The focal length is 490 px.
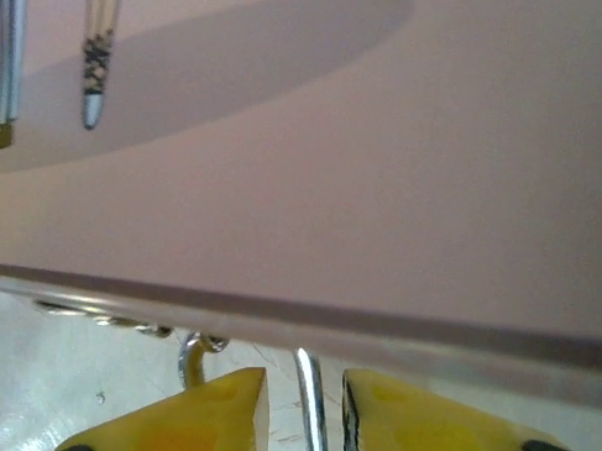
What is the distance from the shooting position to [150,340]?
179 mm

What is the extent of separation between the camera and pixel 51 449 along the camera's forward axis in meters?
0.22

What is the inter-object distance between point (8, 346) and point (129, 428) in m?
0.22

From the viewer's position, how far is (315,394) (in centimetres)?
13.1

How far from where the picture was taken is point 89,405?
20.1 centimetres

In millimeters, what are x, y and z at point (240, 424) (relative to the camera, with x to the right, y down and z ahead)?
(-9, 29, 70)

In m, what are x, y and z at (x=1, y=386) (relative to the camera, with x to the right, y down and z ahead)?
(-0.156, 0.084, 0.252)

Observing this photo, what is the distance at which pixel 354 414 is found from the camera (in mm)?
76

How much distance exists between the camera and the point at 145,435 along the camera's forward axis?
69 millimetres

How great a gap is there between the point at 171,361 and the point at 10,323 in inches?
5.19

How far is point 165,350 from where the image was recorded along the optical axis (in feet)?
0.57

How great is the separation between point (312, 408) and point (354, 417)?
0.192 ft

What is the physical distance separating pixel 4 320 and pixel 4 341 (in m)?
0.01

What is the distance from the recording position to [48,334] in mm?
225

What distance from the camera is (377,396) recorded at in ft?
0.26

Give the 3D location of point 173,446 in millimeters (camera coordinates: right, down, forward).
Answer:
(-18, 31, 68)
